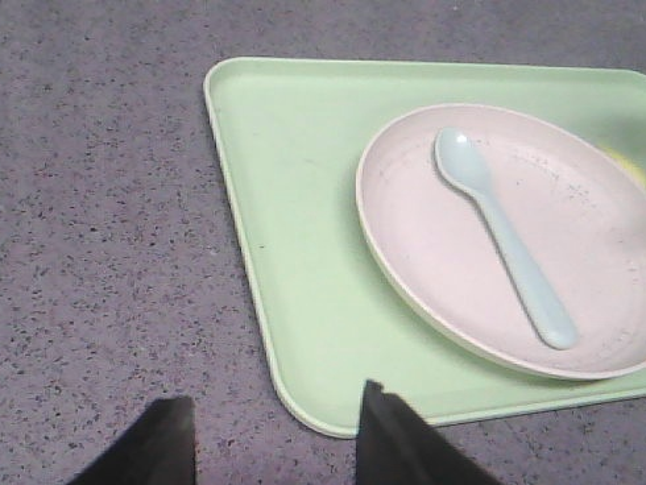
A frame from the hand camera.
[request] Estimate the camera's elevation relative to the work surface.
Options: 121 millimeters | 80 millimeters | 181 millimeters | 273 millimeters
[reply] 273 millimeters
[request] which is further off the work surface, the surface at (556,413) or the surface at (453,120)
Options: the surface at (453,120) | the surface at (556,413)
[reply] the surface at (453,120)
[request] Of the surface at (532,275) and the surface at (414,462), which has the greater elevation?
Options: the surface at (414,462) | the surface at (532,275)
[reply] the surface at (414,462)
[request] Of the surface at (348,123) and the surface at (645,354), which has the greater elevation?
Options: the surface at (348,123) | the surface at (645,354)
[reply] the surface at (645,354)
